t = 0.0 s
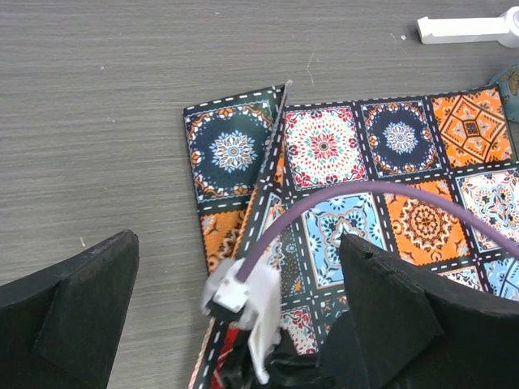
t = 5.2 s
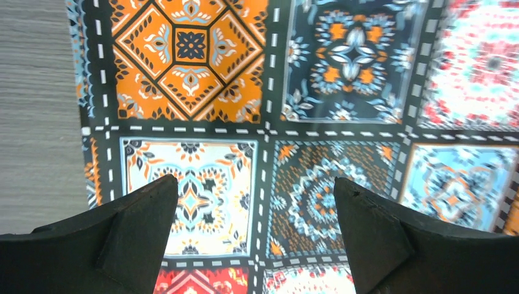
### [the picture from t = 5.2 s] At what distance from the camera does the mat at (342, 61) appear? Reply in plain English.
0.195 metres or so.

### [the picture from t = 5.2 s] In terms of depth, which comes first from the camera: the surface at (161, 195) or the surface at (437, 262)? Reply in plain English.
The surface at (437, 262) is the nearer one.

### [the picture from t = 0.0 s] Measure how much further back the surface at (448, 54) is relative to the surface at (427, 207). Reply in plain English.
I'd say 0.083 metres.

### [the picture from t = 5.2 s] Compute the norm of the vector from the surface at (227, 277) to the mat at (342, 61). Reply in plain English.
Around 0.207 metres.

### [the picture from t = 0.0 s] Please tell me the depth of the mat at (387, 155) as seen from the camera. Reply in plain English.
Around 0.475 metres.

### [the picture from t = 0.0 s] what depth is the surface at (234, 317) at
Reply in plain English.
The camera is 0.225 metres from the surface at (234, 317).

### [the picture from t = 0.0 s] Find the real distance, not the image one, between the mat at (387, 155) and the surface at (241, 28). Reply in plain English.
That's roughly 0.260 metres.

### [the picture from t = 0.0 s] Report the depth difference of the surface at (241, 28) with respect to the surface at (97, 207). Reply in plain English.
The surface at (241, 28) is 0.101 metres farther back.

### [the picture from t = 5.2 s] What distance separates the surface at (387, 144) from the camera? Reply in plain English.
Somewhere near 0.218 metres.

